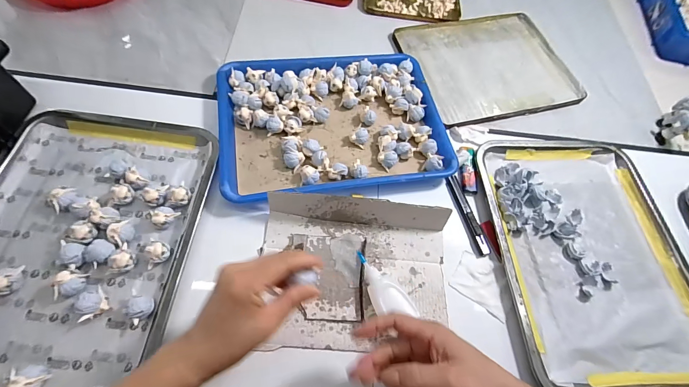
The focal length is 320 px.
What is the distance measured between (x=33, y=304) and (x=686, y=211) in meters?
0.823

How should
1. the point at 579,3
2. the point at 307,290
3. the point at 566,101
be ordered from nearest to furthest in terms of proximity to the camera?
the point at 307,290 → the point at 566,101 → the point at 579,3

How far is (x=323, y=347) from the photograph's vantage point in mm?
360

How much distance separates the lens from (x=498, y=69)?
1.873 ft

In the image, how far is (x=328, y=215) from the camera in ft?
1.362

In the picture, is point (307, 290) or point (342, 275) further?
point (342, 275)

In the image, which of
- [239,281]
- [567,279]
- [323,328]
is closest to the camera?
[239,281]

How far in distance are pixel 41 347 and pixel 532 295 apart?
0.560 metres

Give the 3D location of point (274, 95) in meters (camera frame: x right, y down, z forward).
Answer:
(-0.106, -0.148, 0.475)

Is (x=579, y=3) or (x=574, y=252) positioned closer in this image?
(x=574, y=252)

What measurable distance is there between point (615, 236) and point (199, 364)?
1.710 ft

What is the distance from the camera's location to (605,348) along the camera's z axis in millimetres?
371

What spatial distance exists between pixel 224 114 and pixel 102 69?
22.8 centimetres

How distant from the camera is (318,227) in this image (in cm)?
41.8

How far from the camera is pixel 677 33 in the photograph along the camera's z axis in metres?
0.571

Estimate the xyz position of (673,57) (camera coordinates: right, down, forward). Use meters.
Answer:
(0.607, -0.250, 0.584)

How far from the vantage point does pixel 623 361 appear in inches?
14.31

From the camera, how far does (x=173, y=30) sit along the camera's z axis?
549mm

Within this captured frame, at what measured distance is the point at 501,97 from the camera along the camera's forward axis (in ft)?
1.782

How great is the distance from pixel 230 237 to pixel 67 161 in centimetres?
23.9

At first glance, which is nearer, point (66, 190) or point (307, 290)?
point (307, 290)

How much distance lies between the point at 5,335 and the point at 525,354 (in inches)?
22.19

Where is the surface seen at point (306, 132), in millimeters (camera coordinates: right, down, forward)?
(-58, -93, 480)
